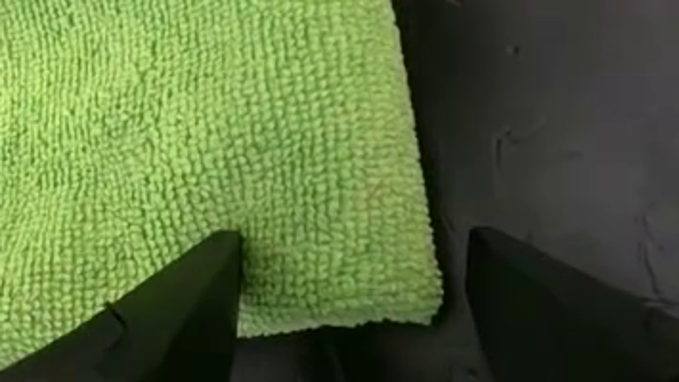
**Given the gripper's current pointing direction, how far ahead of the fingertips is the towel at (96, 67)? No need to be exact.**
0.03 m.

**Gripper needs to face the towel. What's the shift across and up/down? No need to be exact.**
Left 0.05 m, up 0.03 m.

